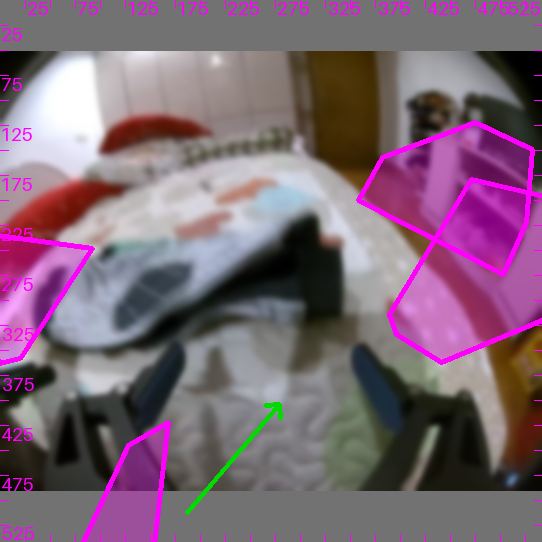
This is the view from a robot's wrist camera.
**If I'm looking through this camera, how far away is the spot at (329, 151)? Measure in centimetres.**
223.0

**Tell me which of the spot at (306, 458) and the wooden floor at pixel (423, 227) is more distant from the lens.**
wooden floor at pixel (423, 227)

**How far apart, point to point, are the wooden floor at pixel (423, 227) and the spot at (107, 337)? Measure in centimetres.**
165.7

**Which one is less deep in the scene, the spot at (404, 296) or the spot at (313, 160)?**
spot at (404, 296)

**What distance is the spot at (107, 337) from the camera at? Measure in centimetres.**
14.8

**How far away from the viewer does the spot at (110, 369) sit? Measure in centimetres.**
13.2

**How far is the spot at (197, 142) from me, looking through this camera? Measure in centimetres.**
58.5

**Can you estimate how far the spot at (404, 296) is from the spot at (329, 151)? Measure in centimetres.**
279.9

